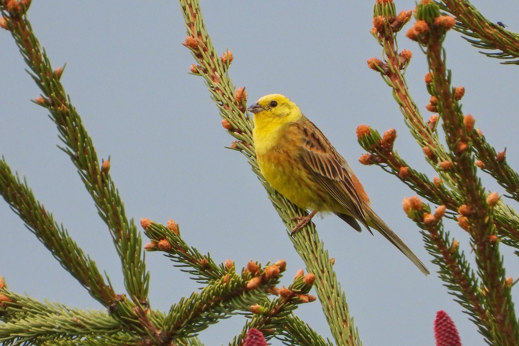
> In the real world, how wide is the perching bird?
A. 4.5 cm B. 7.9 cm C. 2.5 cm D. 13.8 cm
A.
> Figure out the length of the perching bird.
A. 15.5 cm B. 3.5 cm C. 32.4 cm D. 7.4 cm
A.
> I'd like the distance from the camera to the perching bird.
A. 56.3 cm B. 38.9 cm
A.
